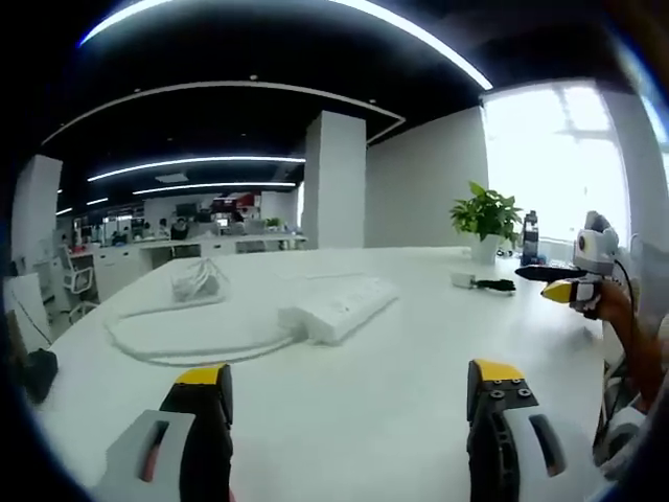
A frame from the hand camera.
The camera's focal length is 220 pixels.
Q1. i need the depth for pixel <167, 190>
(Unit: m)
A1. Around 3.873 m.

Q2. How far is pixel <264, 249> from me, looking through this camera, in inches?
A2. About 134.4 in.

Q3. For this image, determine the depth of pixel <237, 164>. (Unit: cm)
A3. Maybe 456.9 cm.

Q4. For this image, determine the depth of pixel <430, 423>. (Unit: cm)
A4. The depth is 11.6 cm.

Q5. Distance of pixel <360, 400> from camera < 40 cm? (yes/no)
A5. yes

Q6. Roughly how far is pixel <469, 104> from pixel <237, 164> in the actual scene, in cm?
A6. Somewhere around 495.7 cm.

